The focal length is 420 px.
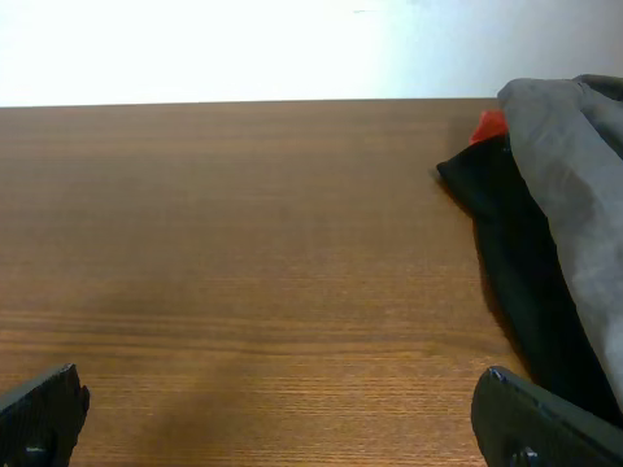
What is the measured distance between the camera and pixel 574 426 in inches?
2.72

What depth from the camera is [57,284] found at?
1.032 feet

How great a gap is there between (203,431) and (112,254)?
17.9 centimetres

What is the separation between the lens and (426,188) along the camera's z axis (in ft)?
1.413

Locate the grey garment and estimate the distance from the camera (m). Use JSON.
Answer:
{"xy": [606, 170], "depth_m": 0.304}

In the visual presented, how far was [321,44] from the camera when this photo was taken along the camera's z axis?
1.825 ft

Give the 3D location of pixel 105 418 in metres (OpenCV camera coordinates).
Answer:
(-0.120, 0.108, 0.236)

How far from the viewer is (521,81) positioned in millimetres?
448

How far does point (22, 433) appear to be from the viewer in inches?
2.74

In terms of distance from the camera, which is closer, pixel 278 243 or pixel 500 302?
pixel 500 302

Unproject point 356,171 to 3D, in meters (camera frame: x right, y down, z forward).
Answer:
(0.046, -0.065, 0.452)

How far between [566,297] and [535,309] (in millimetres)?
22

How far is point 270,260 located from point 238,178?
0.130m

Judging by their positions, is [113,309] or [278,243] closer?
[113,309]

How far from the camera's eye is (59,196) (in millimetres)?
405

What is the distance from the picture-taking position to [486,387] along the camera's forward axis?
94 millimetres

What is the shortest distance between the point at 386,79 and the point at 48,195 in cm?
45.0

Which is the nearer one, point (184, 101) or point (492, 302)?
point (492, 302)
